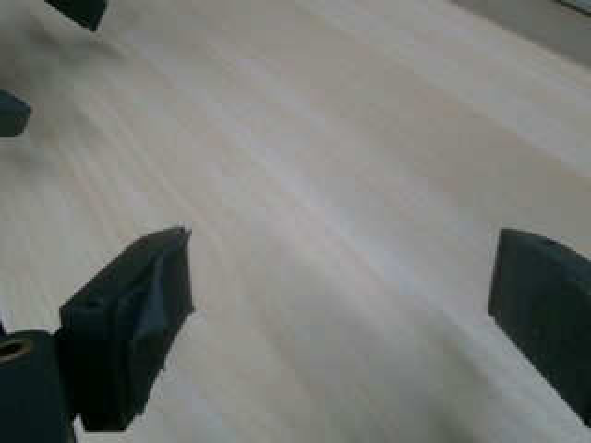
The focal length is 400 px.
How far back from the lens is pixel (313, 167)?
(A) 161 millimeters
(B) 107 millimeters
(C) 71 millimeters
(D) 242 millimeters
A

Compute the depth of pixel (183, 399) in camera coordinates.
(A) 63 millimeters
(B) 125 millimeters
B

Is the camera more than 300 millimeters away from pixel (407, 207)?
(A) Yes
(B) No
B

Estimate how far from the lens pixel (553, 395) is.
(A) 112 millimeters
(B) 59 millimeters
A

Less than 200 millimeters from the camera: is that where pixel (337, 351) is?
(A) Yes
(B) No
A

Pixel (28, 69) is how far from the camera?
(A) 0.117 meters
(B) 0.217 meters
B

